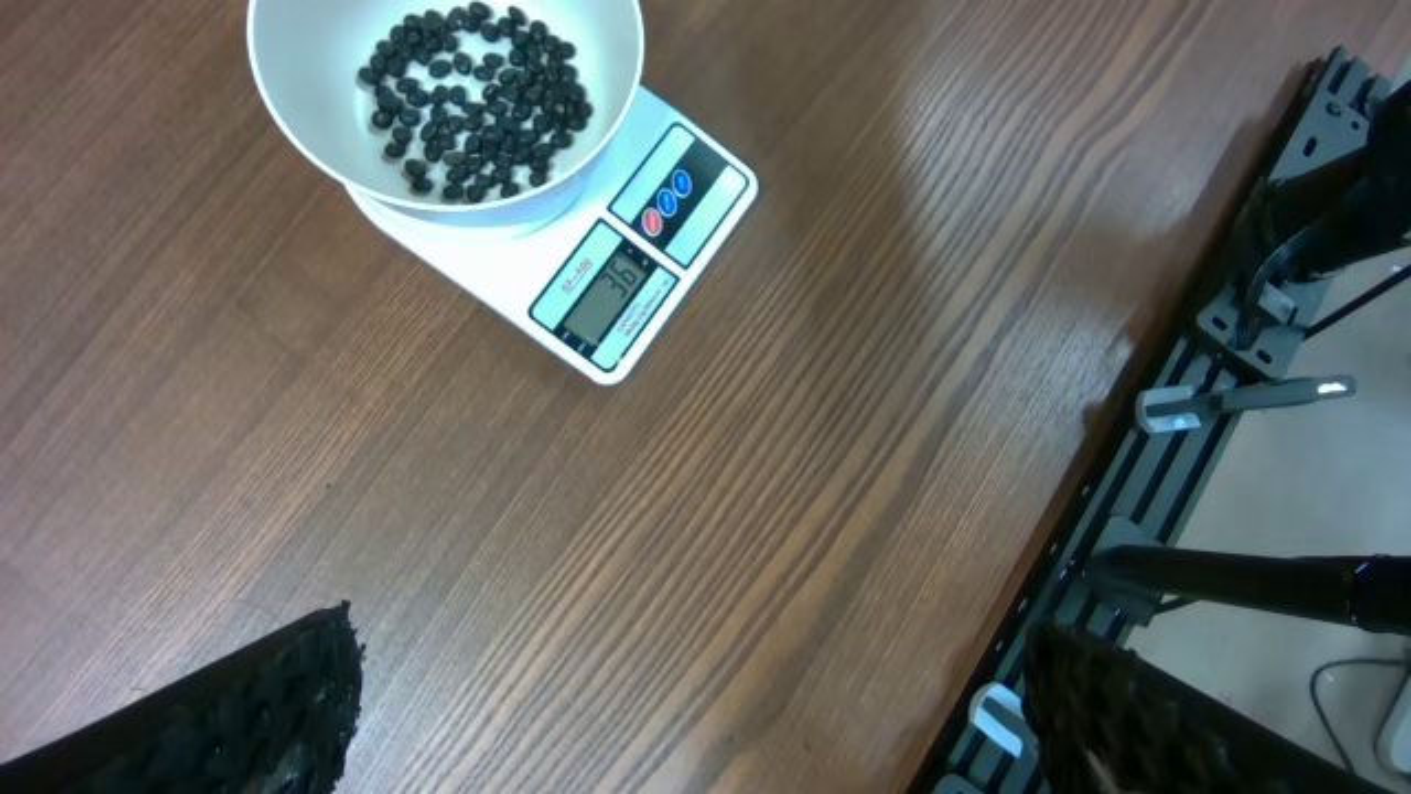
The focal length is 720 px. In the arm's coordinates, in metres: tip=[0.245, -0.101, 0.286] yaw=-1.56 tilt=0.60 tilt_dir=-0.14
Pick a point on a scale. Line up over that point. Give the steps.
Scale: at (585, 276)
Going straight down, the gripper lands at: (646, 537)
Offset right in the picture ≈ -0.037 m
Offset up in the picture ≈ 0.138 m
Picture right, in the arm's axes = (cos(yaw), sin(yaw)) = (cos(-1.56), sin(-1.56)) = (0.011, -1.000)
Picture up, in the arm's axes = (-sin(yaw), cos(yaw)) = (1.000, 0.011)
Move = offset right × picture right + offset up × picture up = -0.037 × (0.011, -1.000) + 0.138 × (1.000, 0.011) = (0.138, 0.039) m
Goal = tip + move = (0.245, -0.101) + (0.138, 0.039) = (0.383, -0.062) m
Distance to move = √(0.138² + 0.039²) = 0.143 m
Lined up before the move (within 0.02 m)? 0.143 ≥ 0.02, so no
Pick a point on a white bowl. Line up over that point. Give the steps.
White bowl: at (316, 36)
Going straight down, the gripper lands at: (646, 537)
Offset right in the picture ≈ -0.162 m
Offset up in the picture ≈ 0.235 m
Picture right, in the arm's axes = (cos(yaw), sin(yaw)) = (cos(-1.56), sin(-1.56)) = (0.011, -1.000)
Picture up, in the arm's axes = (-sin(yaw), cos(yaw)) = (1.000, 0.011)
Move = offset right × picture right + offset up × picture up = -0.162 × (0.011, -1.000) + 0.235 × (1.000, 0.011) = (0.233, 0.165) m
Goal = tip + move = (0.245, -0.101) + (0.233, 0.165) = (0.478, 0.064) m
Distance to move = √(0.233² + 0.165²) = 0.286 m
Lined up before the move (within 0.02 m)? 0.286 ≥ 0.02, so no
